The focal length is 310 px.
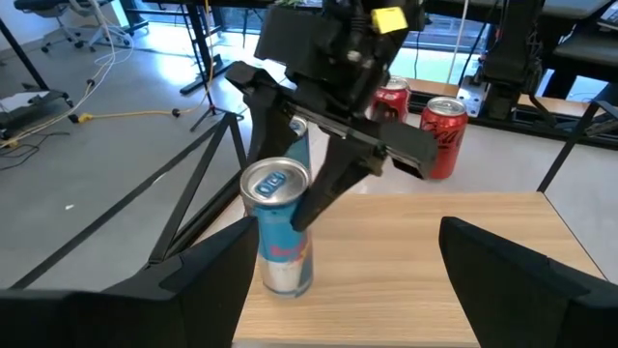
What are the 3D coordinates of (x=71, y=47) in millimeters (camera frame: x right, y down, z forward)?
(-2974, -1600, 3831)

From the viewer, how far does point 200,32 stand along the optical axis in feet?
8.451

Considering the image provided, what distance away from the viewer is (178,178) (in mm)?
1862

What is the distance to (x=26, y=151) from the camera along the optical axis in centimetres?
219.7

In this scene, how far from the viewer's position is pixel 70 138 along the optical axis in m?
2.287

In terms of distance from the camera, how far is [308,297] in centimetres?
32.0

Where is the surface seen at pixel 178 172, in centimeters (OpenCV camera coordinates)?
(-82.0, -2.7, 191.2)

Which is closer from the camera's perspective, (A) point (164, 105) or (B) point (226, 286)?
(B) point (226, 286)

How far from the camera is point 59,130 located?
7.848ft

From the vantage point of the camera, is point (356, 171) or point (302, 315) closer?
point (356, 171)

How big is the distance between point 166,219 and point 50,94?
1.944 metres

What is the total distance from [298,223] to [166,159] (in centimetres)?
202.8

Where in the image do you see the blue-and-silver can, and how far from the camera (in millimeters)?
[277, 227], 231 millimeters

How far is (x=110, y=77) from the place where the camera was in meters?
3.095

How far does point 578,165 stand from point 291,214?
1.795ft

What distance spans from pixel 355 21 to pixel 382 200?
27.6 cm

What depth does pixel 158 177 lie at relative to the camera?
187.7 cm
